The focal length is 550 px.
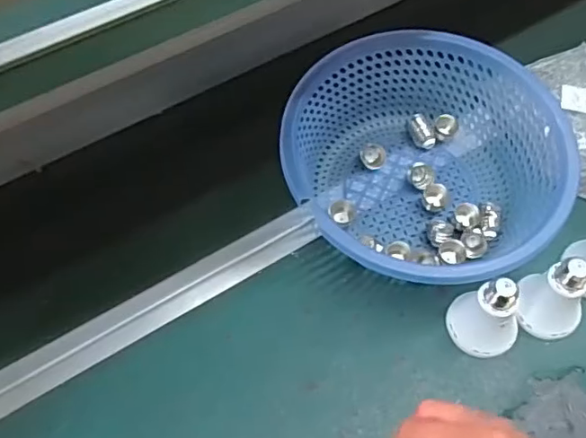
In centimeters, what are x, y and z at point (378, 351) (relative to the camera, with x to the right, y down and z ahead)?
(8.2, 12.6, 52.5)

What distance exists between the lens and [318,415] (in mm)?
501

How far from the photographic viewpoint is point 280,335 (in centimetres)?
53.7

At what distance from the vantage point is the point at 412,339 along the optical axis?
528 millimetres

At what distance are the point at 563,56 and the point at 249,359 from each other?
0.52 metres

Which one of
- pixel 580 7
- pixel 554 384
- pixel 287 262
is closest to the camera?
pixel 554 384

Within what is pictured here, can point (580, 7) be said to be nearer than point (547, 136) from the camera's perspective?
No

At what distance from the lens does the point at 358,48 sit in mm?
583

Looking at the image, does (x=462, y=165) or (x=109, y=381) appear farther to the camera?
(x=462, y=165)

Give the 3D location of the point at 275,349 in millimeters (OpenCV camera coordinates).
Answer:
(-17, 125, 530)

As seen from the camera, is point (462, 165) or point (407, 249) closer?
point (407, 249)

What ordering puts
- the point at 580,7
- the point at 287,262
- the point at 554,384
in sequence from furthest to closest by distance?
the point at 580,7 > the point at 287,262 > the point at 554,384

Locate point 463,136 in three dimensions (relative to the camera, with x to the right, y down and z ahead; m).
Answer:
(0.196, -0.095, 0.636)

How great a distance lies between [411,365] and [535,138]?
0.26 metres

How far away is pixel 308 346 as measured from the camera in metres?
0.53

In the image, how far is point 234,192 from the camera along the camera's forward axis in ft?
2.25

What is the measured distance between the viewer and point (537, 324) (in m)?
0.52

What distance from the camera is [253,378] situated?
20.38 inches

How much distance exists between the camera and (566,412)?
48.9 centimetres

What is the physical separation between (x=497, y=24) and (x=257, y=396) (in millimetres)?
846

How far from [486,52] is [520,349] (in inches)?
11.90

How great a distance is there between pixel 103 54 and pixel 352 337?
60.2 centimetres

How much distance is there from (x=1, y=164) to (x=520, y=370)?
0.58 metres
